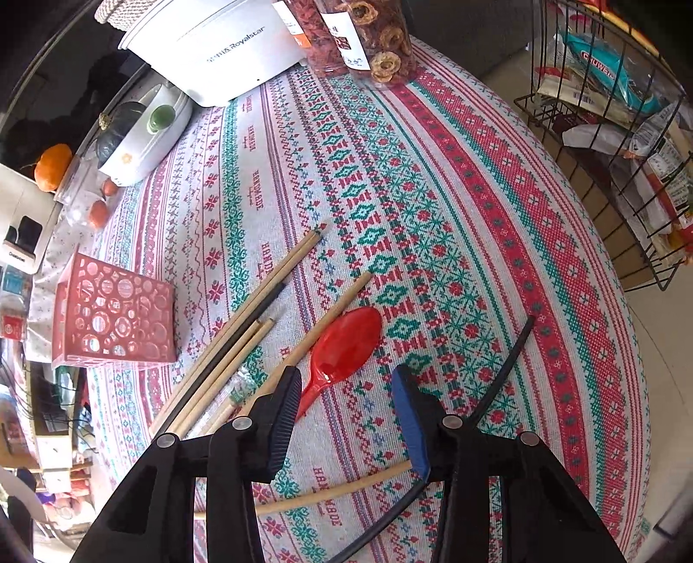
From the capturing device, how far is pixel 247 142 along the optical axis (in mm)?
198

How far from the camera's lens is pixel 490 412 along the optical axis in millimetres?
105

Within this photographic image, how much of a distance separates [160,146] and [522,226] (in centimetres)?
37.8

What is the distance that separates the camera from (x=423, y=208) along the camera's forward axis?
13.5 centimetres

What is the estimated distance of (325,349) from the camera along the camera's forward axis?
0.130 meters

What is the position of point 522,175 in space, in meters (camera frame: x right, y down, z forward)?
(0.099, -0.073, 0.115)

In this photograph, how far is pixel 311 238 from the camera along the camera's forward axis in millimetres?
150

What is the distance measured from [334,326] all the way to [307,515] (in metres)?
0.116

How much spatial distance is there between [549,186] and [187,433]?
296mm

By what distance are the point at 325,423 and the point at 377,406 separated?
3.0cm

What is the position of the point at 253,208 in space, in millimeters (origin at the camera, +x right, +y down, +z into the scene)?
(-69, -70, 177)

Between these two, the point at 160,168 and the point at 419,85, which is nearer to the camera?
the point at 419,85

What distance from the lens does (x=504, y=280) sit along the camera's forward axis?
0.114 meters

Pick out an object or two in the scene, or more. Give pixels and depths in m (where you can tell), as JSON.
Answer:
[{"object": "red spoon", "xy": [342, 342], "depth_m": 0.129}, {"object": "pink holder", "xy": [113, 312]}, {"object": "black chopstick", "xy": [498, 381], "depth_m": 0.105}]

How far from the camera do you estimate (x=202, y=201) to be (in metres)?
0.200

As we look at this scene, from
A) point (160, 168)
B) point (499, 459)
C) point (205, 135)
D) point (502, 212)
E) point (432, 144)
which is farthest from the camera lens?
point (160, 168)

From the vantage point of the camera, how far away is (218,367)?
0.156 m

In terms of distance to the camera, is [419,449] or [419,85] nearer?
[419,449]
